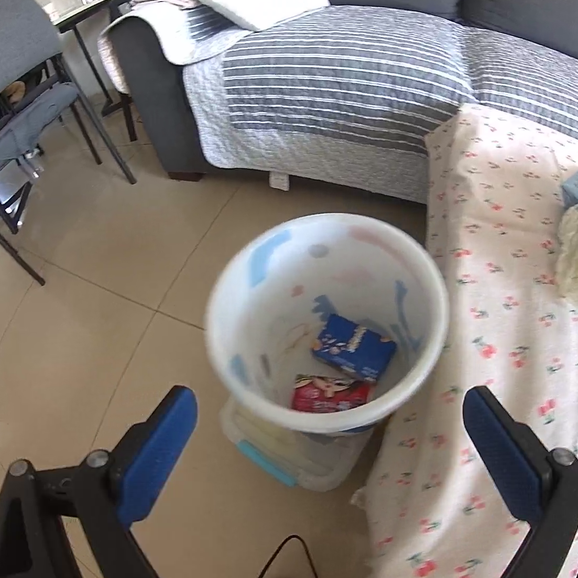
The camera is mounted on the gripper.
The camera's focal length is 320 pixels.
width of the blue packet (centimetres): 6
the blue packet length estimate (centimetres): 9
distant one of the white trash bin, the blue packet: blue packet
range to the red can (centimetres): 33
